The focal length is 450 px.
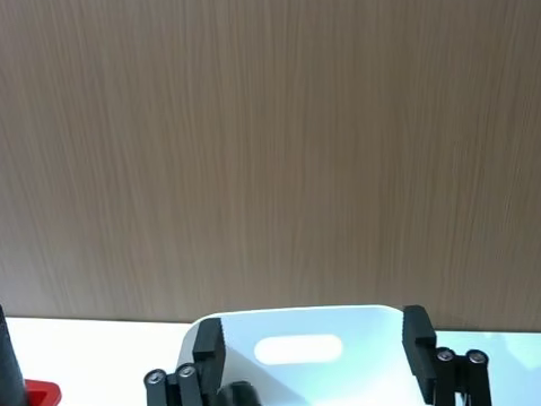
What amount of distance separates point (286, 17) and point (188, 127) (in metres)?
0.144

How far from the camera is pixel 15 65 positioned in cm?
44.4

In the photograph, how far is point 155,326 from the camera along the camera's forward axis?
0.570 meters

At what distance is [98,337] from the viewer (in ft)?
1.828

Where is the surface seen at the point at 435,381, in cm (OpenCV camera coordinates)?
(4.9, 5.3, 13.1)

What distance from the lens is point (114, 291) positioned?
558mm

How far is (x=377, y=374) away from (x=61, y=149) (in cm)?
39.0

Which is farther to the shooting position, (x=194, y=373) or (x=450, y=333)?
(x=450, y=333)

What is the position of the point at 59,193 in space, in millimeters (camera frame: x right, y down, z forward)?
(-231, -10, 504)

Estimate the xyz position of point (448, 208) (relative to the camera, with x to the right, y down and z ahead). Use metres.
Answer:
(0.188, 0.006, 0.457)

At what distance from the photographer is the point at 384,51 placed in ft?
1.295

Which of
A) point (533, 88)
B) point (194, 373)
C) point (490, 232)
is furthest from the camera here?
point (490, 232)

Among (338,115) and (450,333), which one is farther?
(450,333)

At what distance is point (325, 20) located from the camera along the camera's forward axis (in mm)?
389

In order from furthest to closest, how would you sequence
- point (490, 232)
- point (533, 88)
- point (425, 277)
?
1. point (425, 277)
2. point (490, 232)
3. point (533, 88)

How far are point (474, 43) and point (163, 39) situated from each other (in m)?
0.285

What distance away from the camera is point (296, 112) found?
16.96 inches

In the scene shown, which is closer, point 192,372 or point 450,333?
point 192,372

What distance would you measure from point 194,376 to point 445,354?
7.9cm

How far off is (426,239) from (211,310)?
27.0 cm

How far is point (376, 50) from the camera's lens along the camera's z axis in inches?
15.55

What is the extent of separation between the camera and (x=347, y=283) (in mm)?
515

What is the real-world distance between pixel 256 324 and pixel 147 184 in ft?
0.642
